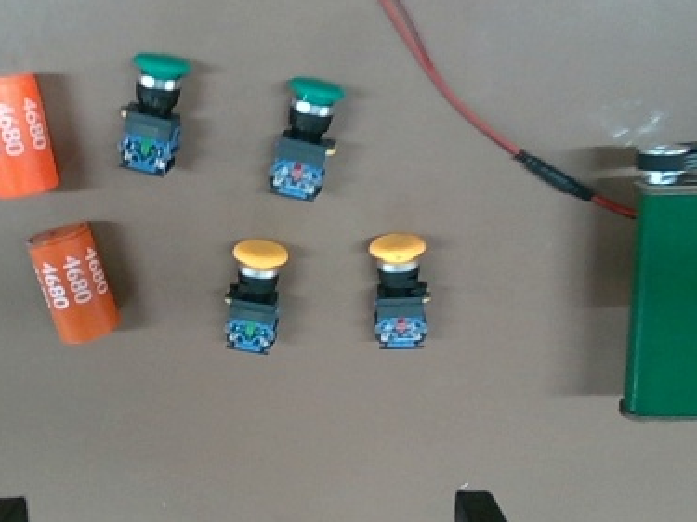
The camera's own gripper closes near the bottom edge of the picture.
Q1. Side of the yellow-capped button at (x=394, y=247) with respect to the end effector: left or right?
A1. Right

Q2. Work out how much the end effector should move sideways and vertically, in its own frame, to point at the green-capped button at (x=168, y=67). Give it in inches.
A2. Left: 2.8 inches; up: 5.8 inches

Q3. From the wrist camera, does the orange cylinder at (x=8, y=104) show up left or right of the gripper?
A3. Left

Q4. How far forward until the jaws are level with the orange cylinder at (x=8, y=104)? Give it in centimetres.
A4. Around 32.6 centimetres

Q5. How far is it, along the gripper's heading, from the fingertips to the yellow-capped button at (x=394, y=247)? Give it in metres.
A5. Around 0.340 metres

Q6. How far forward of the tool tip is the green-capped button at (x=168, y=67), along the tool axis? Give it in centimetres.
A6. Around 32.3 centimetres

